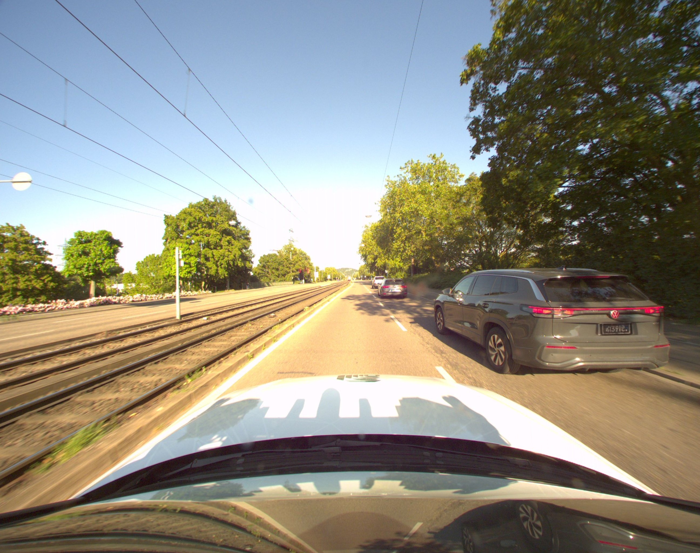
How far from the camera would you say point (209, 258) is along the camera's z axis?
4775cm

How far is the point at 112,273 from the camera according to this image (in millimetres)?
23663

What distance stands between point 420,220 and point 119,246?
30679 millimetres

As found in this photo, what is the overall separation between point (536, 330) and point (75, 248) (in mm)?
31367

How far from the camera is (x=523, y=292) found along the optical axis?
369 centimetres

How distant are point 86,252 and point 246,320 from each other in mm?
23205

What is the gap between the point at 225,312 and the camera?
14.9m

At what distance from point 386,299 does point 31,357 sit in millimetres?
14878

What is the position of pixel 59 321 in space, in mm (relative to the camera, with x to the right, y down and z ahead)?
(-15881, 2456, 14076)

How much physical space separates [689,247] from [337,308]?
1190 centimetres

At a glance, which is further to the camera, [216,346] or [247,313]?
[247,313]

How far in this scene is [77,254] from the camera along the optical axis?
2168cm

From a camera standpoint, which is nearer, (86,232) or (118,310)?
(118,310)

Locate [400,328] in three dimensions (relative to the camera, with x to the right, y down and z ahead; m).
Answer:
(1.34, 1.56, 7.70)

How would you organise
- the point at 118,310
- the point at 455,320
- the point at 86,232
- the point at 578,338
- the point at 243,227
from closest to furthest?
the point at 578,338 < the point at 455,320 < the point at 118,310 < the point at 86,232 < the point at 243,227

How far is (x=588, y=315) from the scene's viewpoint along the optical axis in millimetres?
2717

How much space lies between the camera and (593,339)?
8.99 ft

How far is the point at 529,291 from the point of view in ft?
11.9

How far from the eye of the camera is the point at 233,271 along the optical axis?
45.1 m

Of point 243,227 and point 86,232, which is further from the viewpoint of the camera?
point 243,227

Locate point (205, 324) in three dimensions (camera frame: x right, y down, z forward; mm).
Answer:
(-5969, 1967, 10494)

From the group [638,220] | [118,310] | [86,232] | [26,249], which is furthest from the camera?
[26,249]

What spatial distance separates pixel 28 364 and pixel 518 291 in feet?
33.3
